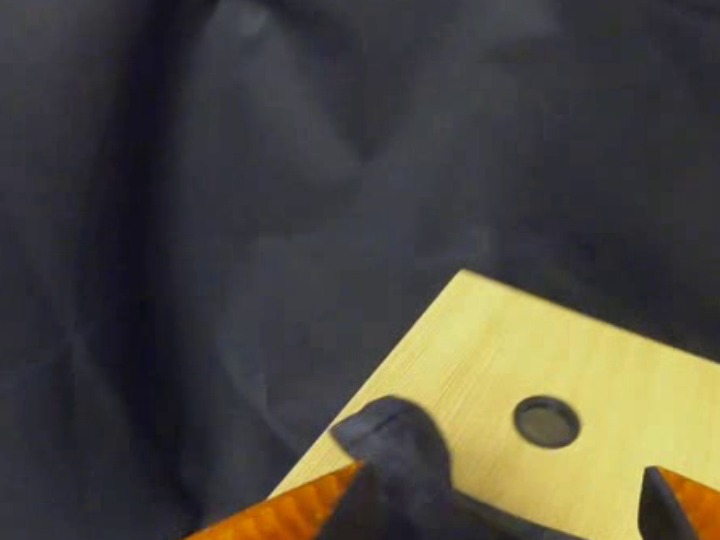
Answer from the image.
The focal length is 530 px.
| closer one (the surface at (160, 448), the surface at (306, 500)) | surface at (306, 500) |
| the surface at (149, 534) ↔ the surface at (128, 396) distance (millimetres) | 343 |
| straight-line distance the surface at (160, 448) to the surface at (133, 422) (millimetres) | 98 |
